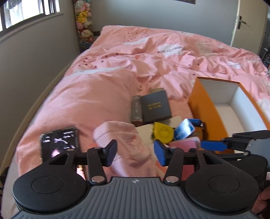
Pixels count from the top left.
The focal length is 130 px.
### How far from the camera would you say the orange box at (205, 108) is?
a. 45.8 inches
b. 23.8 inches
c. 88.2 inches
d. 12.4 inches
d.

### Compute the depth of pixel (172, 29) in camera coordinates.
a. 565.8 inches
b. 273.4 inches
c. 132.1 inches
d. 63.9 inches
d.

### What distance is pixel (134, 55) from the camera at?
a. 10.9 inches
b. 36.7 inches
c. 24.5 inches
d. 16.4 inches
c.

### Is pixel (166, 118) or pixel (81, 135) the nearer one?
a. pixel (166, 118)
b. pixel (81, 135)
b.

